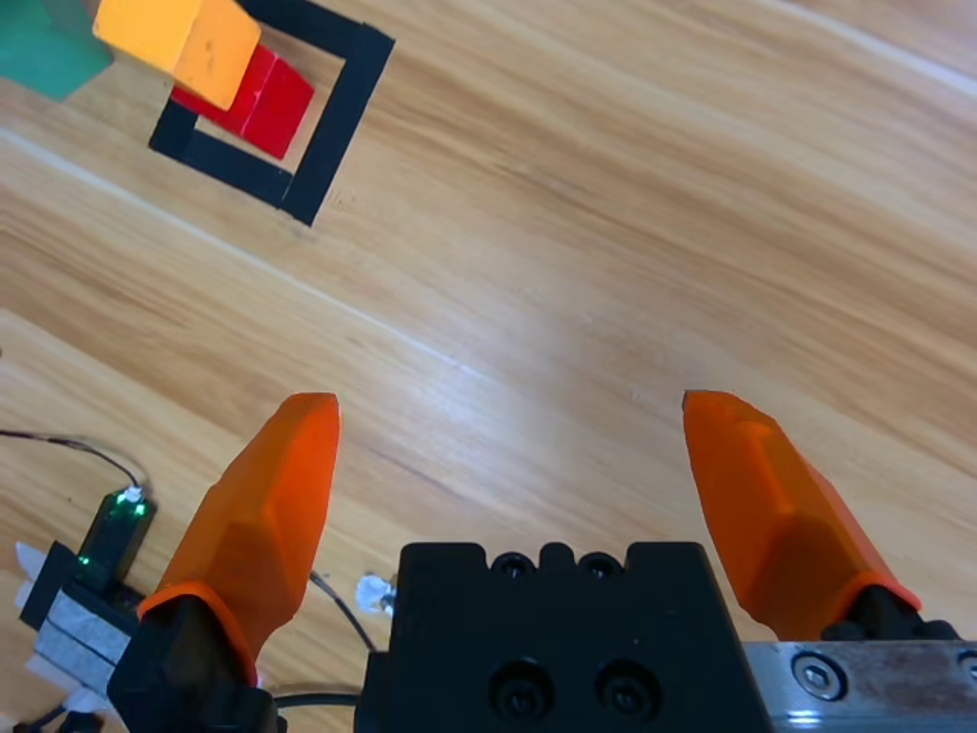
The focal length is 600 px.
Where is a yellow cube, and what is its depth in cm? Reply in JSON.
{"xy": [202, 41], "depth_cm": 23.3}
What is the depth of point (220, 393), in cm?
32.4
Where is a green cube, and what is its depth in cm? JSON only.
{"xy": [52, 54], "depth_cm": 29.2}
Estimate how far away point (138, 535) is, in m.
0.331
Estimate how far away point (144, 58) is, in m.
0.228
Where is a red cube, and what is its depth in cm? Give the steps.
Location: (272, 98)
Opposite edges: (225, 129), (269, 50)
Size in the image = sqrt((269 - 225)^2 + (129 - 50)^2) = 90 px
Real size: about 4.0 cm
Distance from the camera = focal length * real size / size in the image = 600 * 4.0 / 90 = 26.7 cm
